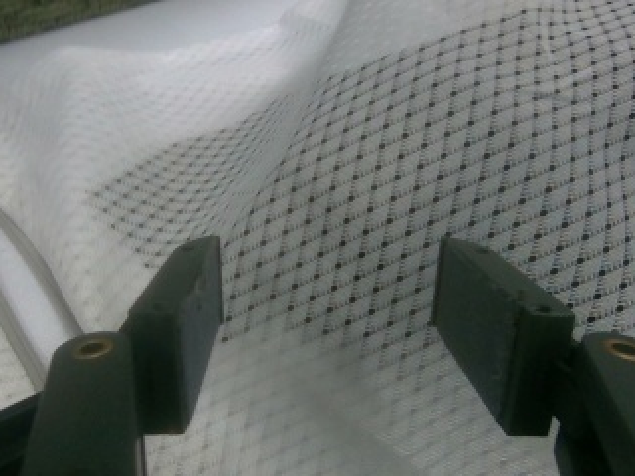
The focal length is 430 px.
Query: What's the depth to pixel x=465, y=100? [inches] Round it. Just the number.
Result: 5
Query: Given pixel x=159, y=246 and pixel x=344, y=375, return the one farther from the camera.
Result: pixel x=159, y=246
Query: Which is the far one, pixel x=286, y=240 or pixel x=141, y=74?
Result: pixel x=141, y=74
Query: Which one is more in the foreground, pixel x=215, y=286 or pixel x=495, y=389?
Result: pixel x=495, y=389
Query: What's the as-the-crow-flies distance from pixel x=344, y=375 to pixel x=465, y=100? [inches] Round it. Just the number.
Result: 4
